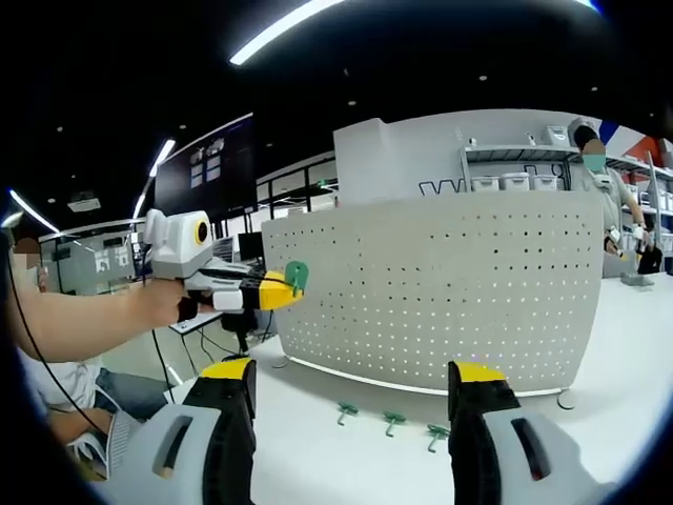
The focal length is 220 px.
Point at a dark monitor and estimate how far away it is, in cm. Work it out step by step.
Pixel: (250, 246)
Endpoints: (250, 232), (252, 259)
Span in pixels = √((252 − 250)² + (259 − 232)²) = 27 px
True span ≈ 34.8 cm
Depth = focal length × true span ÷ span in pixels = 220 × 34.8 ÷ 27 = 283.6 cm
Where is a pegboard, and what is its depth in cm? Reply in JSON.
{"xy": [424, 283], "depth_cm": 34.9}
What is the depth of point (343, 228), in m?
0.407
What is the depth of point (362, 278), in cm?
40.4
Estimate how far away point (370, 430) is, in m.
0.295
